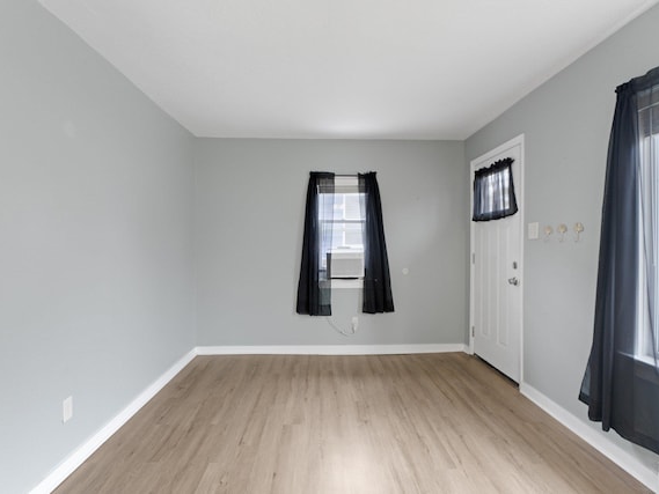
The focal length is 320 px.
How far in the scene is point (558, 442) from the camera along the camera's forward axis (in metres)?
2.10

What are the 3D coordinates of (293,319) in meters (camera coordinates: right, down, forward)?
(-0.43, 0.88, 3.83)

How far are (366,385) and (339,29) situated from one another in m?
2.81

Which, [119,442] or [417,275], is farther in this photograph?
[417,275]

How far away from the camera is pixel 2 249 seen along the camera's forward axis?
1462 mm

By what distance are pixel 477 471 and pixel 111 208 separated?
289 cm

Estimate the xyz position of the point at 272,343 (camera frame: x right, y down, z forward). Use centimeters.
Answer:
(-68, 115, 381)

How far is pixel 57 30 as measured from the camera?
177 cm

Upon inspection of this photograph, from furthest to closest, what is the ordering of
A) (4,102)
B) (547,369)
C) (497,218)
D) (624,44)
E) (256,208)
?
(256,208) → (497,218) → (547,369) → (624,44) → (4,102)

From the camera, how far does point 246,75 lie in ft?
7.85

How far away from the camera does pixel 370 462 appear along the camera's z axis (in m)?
1.93

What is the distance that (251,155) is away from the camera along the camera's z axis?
3815mm

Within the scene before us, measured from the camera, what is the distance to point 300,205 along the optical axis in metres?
3.83

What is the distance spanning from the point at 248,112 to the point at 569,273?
299 cm

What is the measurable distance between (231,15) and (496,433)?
3.11m

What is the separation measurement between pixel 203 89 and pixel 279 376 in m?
2.70

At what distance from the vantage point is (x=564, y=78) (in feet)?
7.56

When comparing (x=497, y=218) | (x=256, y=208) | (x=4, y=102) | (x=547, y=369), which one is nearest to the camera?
(x=4, y=102)

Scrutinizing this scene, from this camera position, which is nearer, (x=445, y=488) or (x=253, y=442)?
(x=445, y=488)

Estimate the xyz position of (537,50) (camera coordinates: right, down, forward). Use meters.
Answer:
(1.37, -1.30, 2.12)

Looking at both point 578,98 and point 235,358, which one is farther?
point 235,358

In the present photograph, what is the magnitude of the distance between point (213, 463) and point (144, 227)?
6.13 feet

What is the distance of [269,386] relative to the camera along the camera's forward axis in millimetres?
2942
